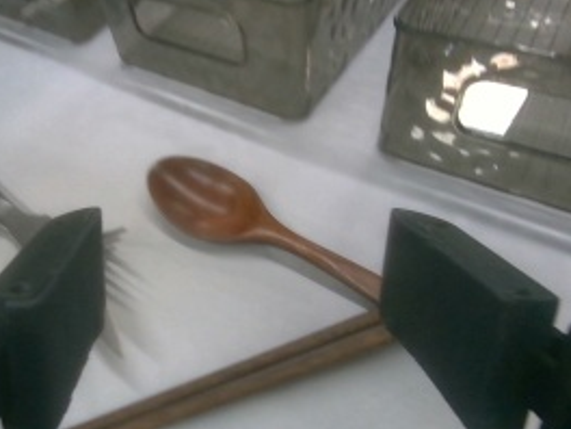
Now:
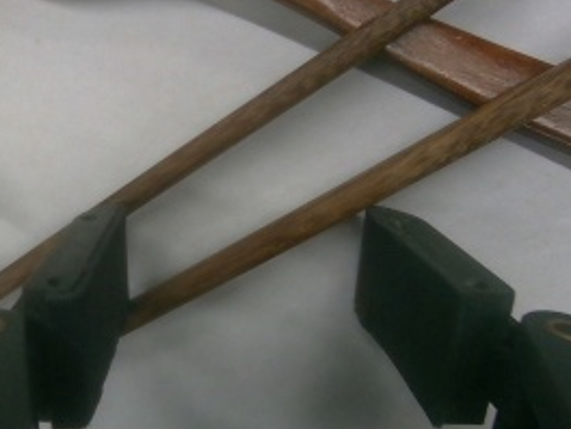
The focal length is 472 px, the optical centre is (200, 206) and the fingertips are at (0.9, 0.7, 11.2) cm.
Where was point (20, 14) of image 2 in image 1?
[177, 253]
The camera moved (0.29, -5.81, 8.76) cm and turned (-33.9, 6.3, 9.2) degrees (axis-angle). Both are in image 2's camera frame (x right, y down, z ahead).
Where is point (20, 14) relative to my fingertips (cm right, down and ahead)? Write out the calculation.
In image 1: (177, 253)
Lens distortion: small
Corrected for the turn = (177, 253) rotated by (33.9, -6.3, -9.2) degrees = (101, -39)
Disparity in x = 101 − 20 = 81 px
Pixels from centre = 101 − 200 = -99 px
Depth = (focal length × move right − pixels from centre × move ahead) ÷ disparity = (472 × 0.29 − (-99) × 8.76) ÷ 81 = (136.88 − (-867.24)) ÷ 81 = 1004.12 ÷ 81 = 12.4 cm
Right of the camera = (x − centre x) × depth ÷ focal length = (20 − 200) × 12.4 ÷ 472 = -4.7 cm
Down from the camera = (y − centre y) × depth ÷ focal length = (14 − 206) × 12.4 ÷ 472 = -5.0 cm
Offset = (right, down, depth) − fingertips = (-4.7, -5.0, 12.4) − (0.9, 0.7, 11.2) = (-5.6, -5.7, 1.2) cm
Would the fingertips close on that exact spot? no
